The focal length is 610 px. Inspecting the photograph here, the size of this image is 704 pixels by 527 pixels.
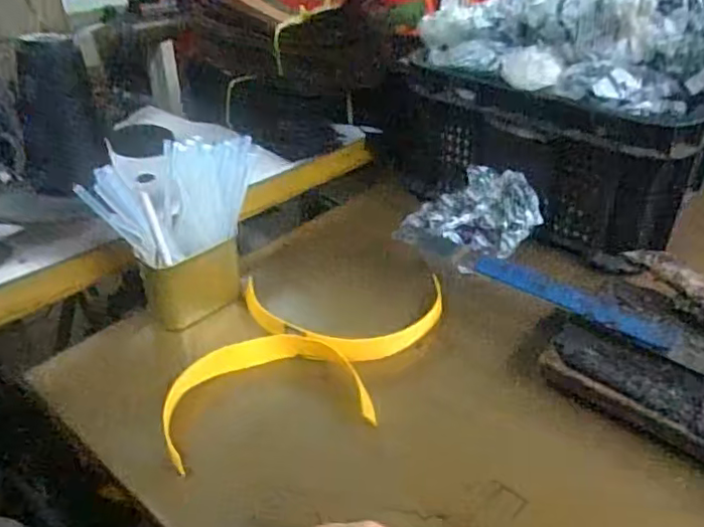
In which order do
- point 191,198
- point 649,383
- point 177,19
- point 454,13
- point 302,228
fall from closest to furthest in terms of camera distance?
point 649,383
point 191,198
point 454,13
point 302,228
point 177,19

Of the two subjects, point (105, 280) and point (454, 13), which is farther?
point (454, 13)

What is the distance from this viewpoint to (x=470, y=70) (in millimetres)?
737

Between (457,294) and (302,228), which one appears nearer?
(457,294)

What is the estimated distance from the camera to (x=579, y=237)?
2.422 ft

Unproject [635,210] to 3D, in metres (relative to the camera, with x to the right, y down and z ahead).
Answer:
(0.317, -0.059, 0.673)

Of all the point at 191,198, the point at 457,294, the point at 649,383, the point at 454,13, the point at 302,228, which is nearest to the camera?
the point at 649,383

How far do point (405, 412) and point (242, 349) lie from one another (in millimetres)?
167

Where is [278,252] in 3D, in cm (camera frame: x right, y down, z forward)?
(-9.8, -1.4, 81.5)

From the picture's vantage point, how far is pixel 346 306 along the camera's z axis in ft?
2.466

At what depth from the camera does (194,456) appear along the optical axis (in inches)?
21.36

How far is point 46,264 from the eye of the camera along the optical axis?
64.7 cm

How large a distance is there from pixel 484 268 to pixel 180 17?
821 mm

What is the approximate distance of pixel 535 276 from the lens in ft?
1.979

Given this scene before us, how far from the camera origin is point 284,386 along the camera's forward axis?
0.582 meters

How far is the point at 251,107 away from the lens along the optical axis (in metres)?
0.930

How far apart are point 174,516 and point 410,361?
0.841ft

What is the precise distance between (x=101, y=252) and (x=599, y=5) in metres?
0.620

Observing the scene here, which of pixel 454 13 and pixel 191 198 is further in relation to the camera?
pixel 454 13

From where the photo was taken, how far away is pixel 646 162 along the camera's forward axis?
64.3cm

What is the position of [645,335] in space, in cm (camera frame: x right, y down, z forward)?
(25.5, 6.3, 52.3)

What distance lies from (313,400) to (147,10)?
32.27 inches

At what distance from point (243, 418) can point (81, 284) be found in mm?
254
